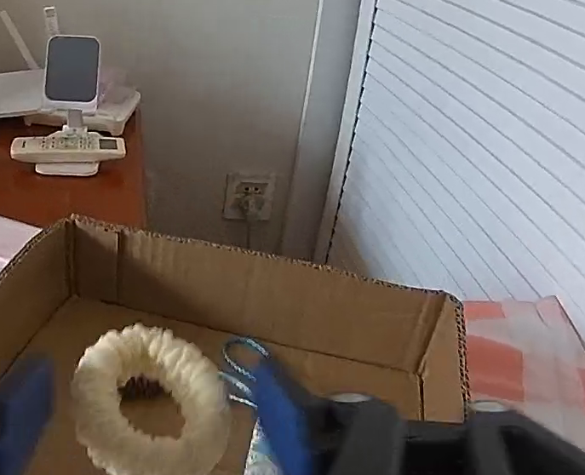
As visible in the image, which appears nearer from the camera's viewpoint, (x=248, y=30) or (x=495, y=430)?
(x=495, y=430)

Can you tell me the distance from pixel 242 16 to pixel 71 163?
0.392 meters

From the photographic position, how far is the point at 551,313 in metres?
0.505

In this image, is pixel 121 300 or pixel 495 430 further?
pixel 121 300

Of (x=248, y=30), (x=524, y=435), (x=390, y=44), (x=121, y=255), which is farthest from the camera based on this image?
(x=248, y=30)

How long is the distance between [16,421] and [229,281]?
30.2 cm

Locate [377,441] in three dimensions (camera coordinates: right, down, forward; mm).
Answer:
(13, 29, 88)

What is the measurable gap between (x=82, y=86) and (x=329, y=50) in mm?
432

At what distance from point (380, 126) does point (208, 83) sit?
0.926ft

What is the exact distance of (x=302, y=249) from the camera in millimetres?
1159

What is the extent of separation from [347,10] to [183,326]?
2.297ft

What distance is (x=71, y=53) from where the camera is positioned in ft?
2.239

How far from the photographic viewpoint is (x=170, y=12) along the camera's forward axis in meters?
0.908

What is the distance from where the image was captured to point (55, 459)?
0.963 ft

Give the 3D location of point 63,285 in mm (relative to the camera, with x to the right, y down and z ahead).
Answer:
(-148, 32, 395)

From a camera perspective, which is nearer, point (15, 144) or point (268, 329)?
point (268, 329)

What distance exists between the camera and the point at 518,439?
0.288 ft

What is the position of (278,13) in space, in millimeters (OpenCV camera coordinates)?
(-12, -346, 947)

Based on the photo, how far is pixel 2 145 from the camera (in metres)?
0.735

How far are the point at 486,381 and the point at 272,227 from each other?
0.755m

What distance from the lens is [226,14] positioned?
92.9cm

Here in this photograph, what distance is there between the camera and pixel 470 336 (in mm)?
458

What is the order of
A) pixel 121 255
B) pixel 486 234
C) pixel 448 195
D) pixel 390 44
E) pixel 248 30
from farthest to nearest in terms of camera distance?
pixel 248 30, pixel 390 44, pixel 448 195, pixel 486 234, pixel 121 255
